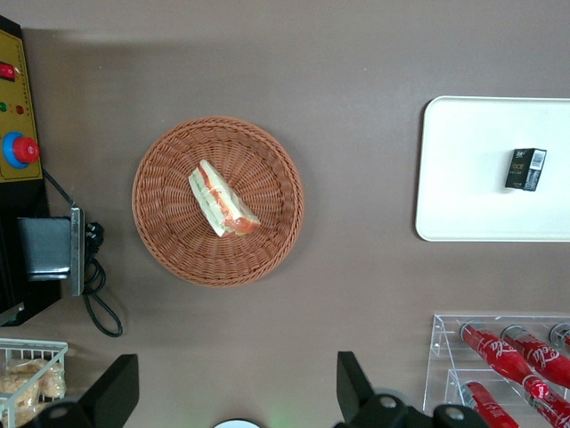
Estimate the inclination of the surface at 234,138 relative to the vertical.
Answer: roughly 36°
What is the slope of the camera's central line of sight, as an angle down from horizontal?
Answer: roughly 82°
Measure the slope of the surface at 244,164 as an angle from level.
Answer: roughly 3°
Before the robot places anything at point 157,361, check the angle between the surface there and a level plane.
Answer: roughly 0°
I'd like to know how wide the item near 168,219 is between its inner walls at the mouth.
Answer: roughly 273 mm
